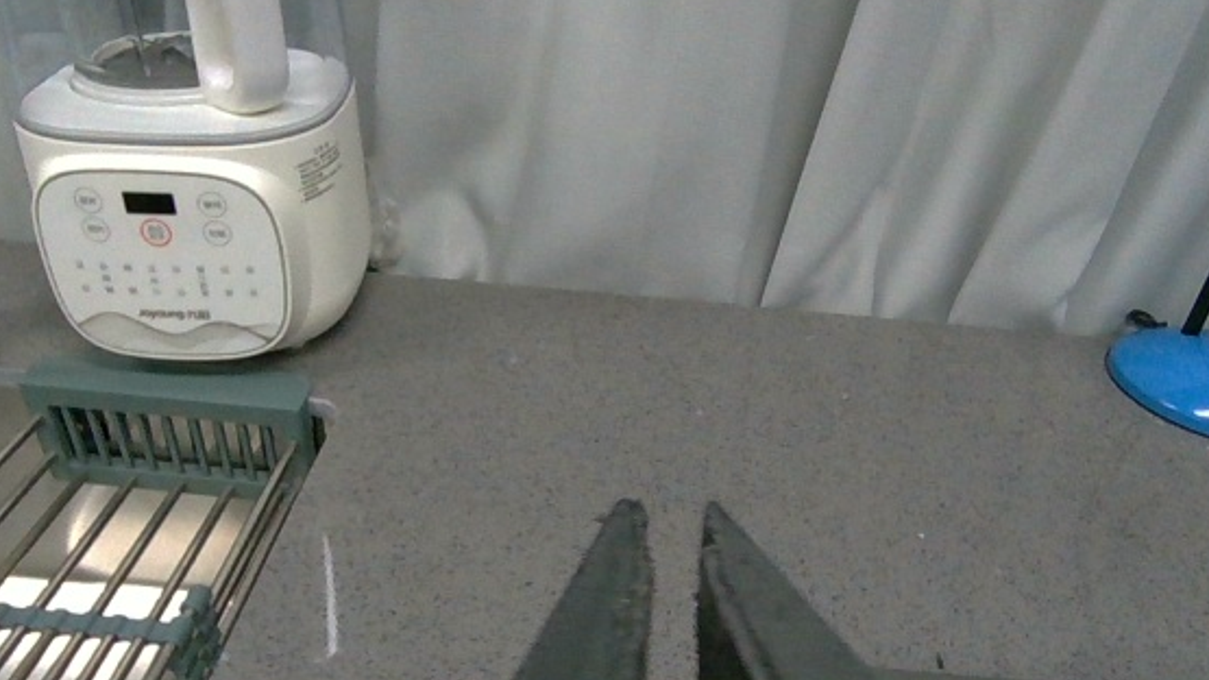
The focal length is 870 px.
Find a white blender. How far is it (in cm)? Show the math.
Position in the image: (194, 138)
Endpoints: (21, 105), (343, 63)
Size in the image = √((343 − 21)² + (105 − 63)²) = 325 px
True size ≈ 20.3 cm
Distance = focal length × true size ÷ size in the image = 870 × 20.3 ÷ 325 = 54.3 cm
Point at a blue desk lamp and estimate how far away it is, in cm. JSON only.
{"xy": [1201, 378], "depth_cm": 64.2}
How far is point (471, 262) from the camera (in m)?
0.76
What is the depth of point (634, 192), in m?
0.68
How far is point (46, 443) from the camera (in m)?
0.60
